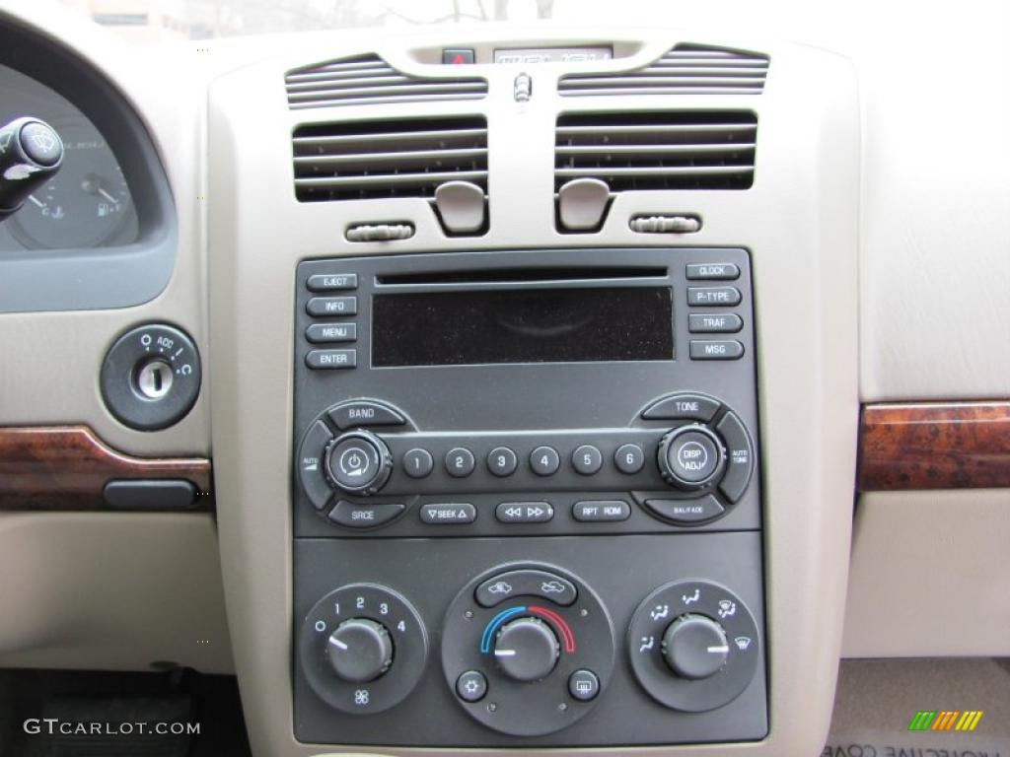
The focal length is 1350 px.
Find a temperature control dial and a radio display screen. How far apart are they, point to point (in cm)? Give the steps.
Temperature control dial: at (527, 649), depth ≈ 56.5 cm
Radio display screen: at (523, 327), depth ≈ 59.3 cm
Gap in the image plane ≈ 13.6 cm
Depth gap = 59.3 − 56.5 = 2.8 cm
Straight-line distance = √(gap in the image plane² + depth gap²) = √(13.6² + 2.8²) = 13.9 cm
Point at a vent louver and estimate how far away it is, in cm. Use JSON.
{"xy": [658, 150], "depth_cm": 60.1}
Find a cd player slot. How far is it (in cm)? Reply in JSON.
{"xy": [523, 276], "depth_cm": 59.5}
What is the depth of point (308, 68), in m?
0.629
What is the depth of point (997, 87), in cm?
66.3
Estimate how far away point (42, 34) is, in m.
0.643
